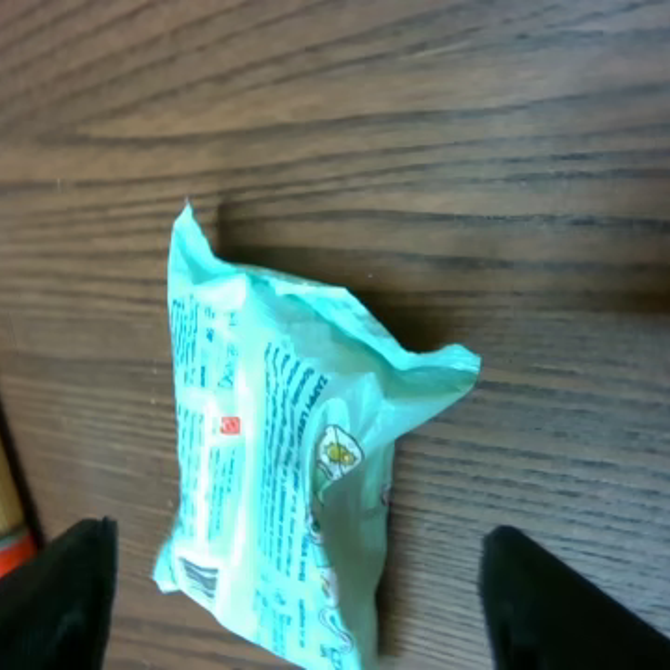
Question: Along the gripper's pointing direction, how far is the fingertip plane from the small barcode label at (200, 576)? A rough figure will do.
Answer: 6 cm

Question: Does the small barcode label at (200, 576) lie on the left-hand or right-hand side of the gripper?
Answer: left

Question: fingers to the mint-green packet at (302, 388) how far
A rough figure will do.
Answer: 4 cm

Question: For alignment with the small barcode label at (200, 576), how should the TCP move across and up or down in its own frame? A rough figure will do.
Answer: 3 cm to the left, 6 cm down

